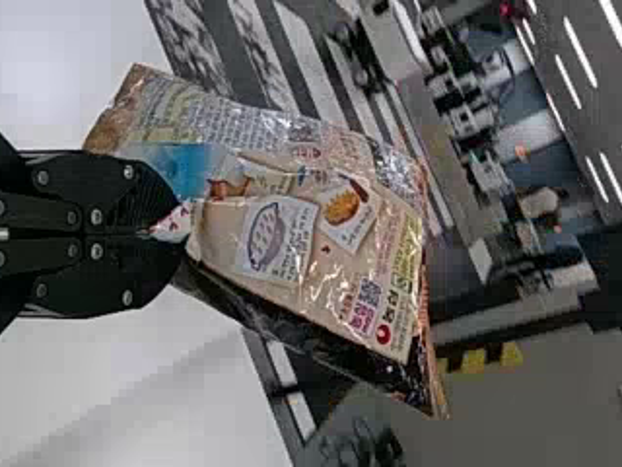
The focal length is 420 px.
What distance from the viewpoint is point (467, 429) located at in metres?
2.057

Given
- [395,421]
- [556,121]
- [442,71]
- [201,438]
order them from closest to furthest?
[201,438] < [395,421] < [442,71] < [556,121]

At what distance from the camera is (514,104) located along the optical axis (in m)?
13.566

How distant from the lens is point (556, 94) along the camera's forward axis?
36.301 feet

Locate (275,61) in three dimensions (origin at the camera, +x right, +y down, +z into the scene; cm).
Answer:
(-24.6, -117.6, 287.0)

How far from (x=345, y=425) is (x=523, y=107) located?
555.83 inches

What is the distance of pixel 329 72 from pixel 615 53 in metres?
4.242

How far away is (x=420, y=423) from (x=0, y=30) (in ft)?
7.530

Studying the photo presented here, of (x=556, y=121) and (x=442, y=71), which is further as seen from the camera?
(x=556, y=121)

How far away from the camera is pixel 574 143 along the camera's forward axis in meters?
11.736

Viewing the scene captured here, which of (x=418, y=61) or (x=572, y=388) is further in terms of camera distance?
(x=418, y=61)

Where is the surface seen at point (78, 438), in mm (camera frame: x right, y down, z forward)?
(-199, 176, 360)

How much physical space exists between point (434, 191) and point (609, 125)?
13.210ft

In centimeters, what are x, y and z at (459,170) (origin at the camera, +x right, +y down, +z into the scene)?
(274.7, -117.1, 778.5)

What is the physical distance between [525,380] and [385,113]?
12.376 ft

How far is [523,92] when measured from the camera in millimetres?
13379

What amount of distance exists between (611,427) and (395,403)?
3.117 feet

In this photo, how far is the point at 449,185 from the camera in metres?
6.587

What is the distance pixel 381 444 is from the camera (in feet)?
6.944

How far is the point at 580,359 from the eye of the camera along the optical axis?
1.818 m

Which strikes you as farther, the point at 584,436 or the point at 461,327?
the point at 461,327

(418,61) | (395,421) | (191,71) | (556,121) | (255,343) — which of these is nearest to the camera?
(255,343)

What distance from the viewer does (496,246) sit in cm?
939.5
